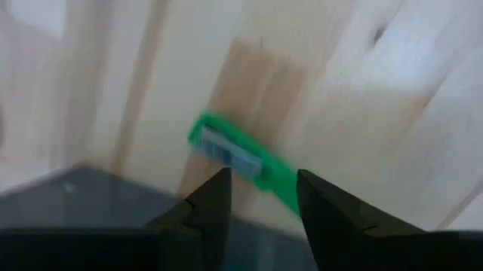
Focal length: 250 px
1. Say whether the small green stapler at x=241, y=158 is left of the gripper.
Yep.
